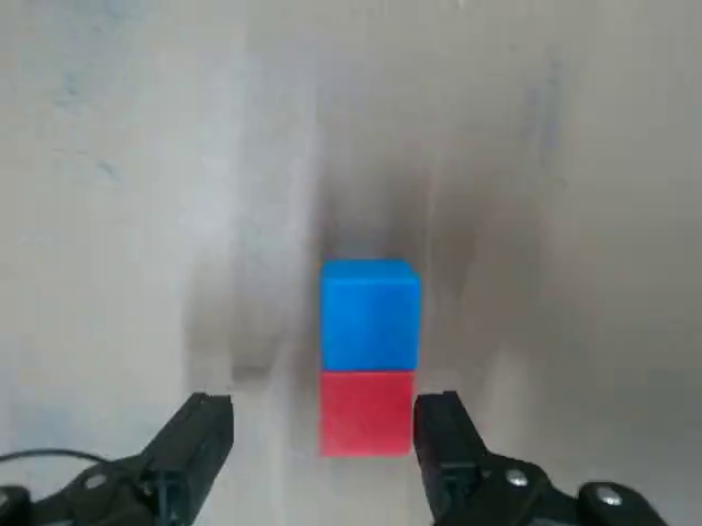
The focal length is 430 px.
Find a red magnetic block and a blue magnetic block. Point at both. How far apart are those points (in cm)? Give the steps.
Red magnetic block: pixel (364, 406), depth ≈ 15.5 cm
Blue magnetic block: pixel (371, 296), depth ≈ 15.0 cm
Offset in the image plane ≈ 4.0 cm
Depth offset = 15.5 - 15.0 = 0.5 cm
Straight-line distance = sqrt(offset in the image plane^2 + depth offset^2) = sqrt(4.0^2 + 0.5^2) = 4.0 cm
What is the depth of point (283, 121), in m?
0.173
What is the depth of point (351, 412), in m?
0.155
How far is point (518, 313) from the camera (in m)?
0.193
